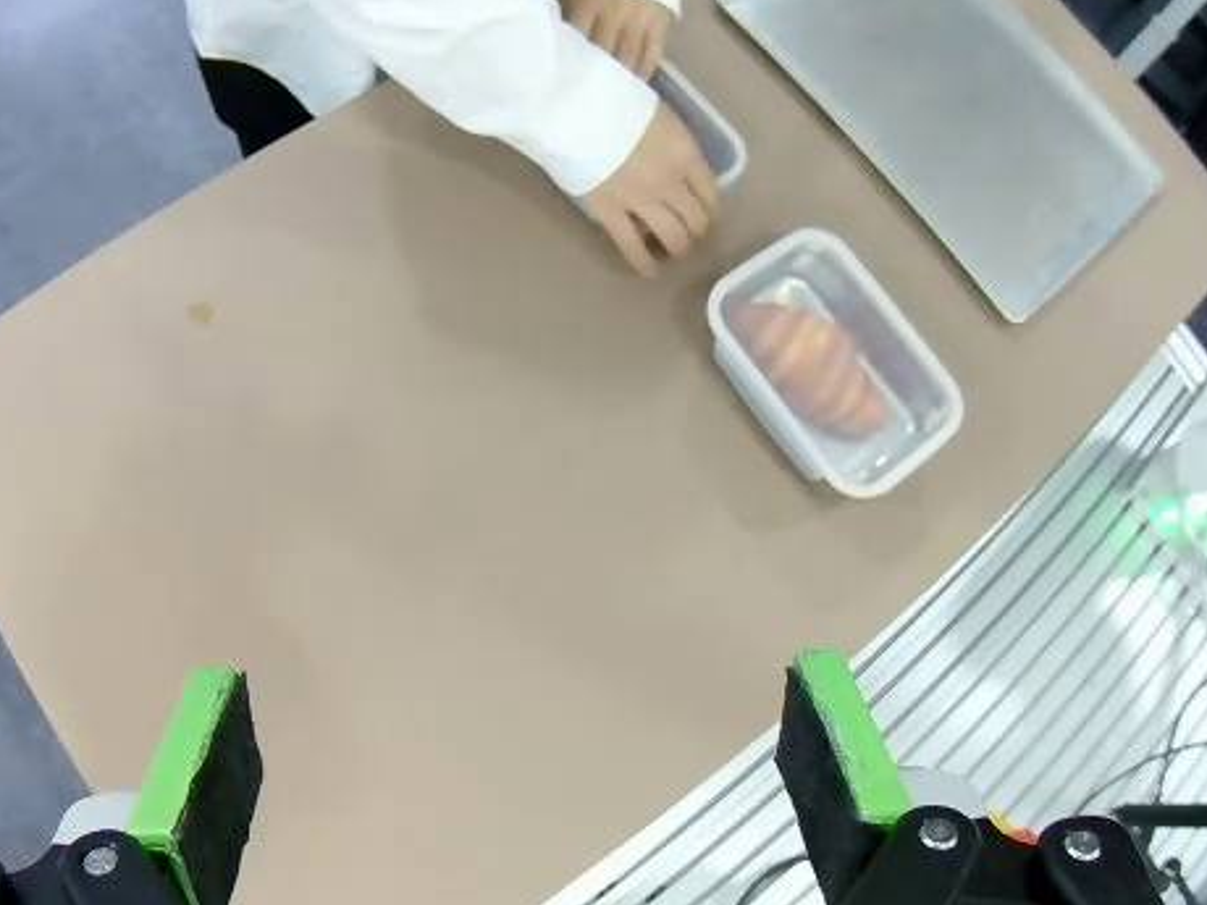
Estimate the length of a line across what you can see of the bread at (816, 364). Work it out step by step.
True span ~ 13.0 cm
Endpoints: (766, 303), (872, 433)
Span in the image = sqrt((872 - 766)**2 + (433 - 303)**2) = 168 px
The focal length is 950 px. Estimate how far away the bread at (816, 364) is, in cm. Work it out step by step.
Distance = focal length * true span / span in the image = 950 * 13.0 / 168 = 73.5 cm
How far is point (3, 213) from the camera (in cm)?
166.3
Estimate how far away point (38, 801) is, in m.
1.35
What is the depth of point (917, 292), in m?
0.75
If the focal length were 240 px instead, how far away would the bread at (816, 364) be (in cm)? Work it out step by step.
Distance = focal length * true span / span in the image = 240 * 13.0 / 168 = 18.6 cm
